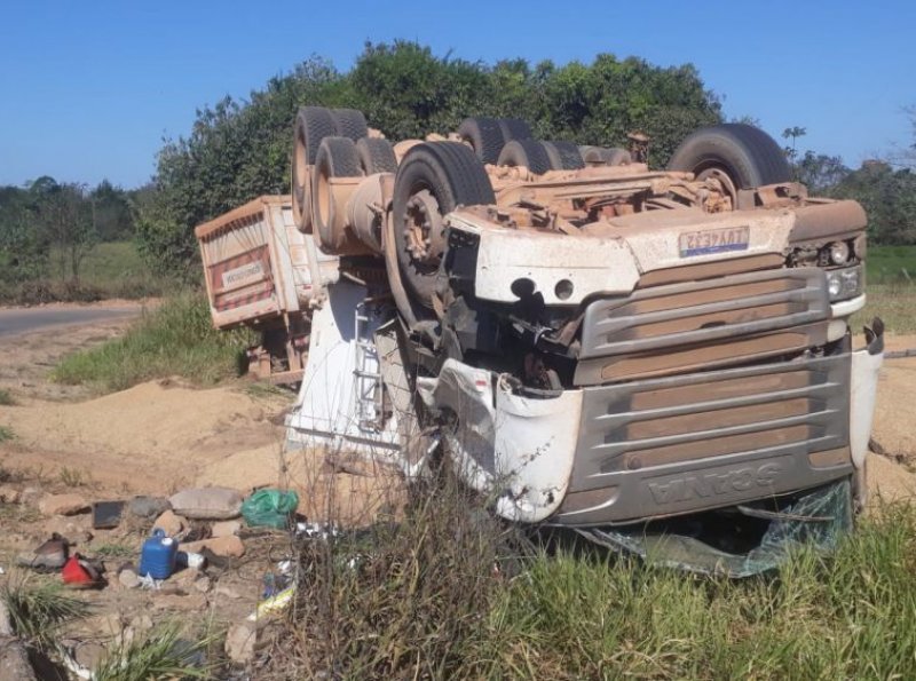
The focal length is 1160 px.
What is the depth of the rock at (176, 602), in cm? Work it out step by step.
Edges: (152, 602), (207, 603)
Actual size ~ 24.7 cm
Apparent size = sqrt((207 - 152)**2 + (603 - 602)**2) = 55 px
Distance = focal length * actual size / apparent size = 1160 * 24.7 / 55 = 520.9 cm
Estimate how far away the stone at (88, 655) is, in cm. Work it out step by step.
Edges: (74, 655), (106, 655)
Actual size ~ 12.4 cm
Apparent size = 106 - 74 = 32 px
Distance = focal length * actual size / apparent size = 1160 * 12.4 / 32 = 449.5 cm
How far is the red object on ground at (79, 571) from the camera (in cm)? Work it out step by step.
Edges: (61, 572), (96, 572)
Actual size ~ 16.0 cm
Apparent size = 96 - 61 = 35 px
Distance = focal length * actual size / apparent size = 1160 * 16.0 / 35 = 530.3 cm
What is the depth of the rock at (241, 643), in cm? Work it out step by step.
Edges: (241, 621), (241, 664)
Actual size ~ 16.5 cm
Apparent size = 664 - 621 = 43 px
Distance = focal length * actual size / apparent size = 1160 * 16.5 / 43 = 445.1 cm
